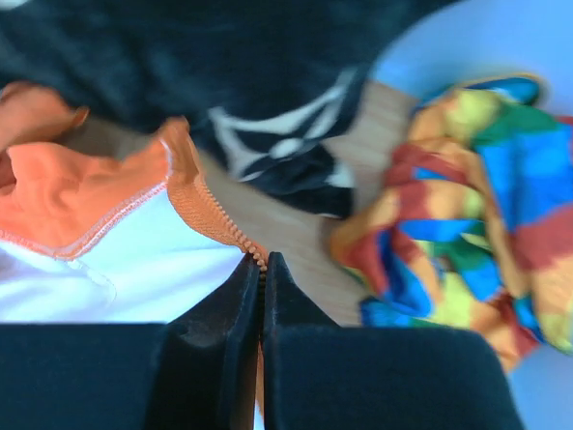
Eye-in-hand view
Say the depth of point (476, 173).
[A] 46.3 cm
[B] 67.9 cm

[A]

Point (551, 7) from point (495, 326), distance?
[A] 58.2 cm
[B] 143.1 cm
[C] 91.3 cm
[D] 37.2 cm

[D]

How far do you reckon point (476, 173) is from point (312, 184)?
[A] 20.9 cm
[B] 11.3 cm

[A]

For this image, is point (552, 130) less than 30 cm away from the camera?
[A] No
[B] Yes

[A]

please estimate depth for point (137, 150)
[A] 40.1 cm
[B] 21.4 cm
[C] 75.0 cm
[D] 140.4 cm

[A]

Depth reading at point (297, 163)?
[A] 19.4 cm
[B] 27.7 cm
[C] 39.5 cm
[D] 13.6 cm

[C]

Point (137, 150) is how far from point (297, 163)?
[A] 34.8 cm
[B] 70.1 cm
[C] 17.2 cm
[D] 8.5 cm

[C]

